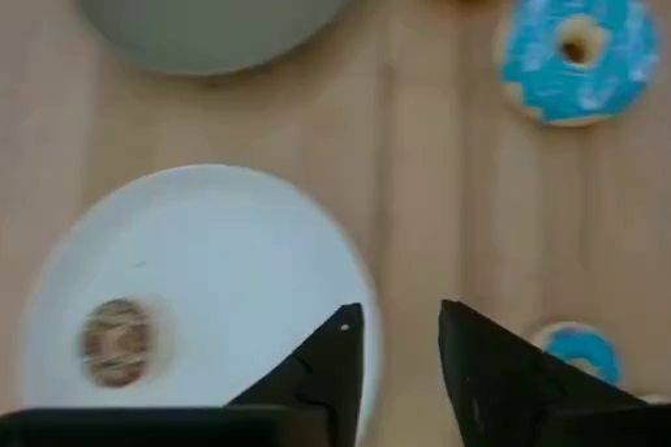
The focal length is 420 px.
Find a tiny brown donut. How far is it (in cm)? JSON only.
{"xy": [119, 342], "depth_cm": 23.0}
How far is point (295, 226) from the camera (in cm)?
24.1
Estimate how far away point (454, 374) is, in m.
0.09
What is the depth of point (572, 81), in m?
0.22
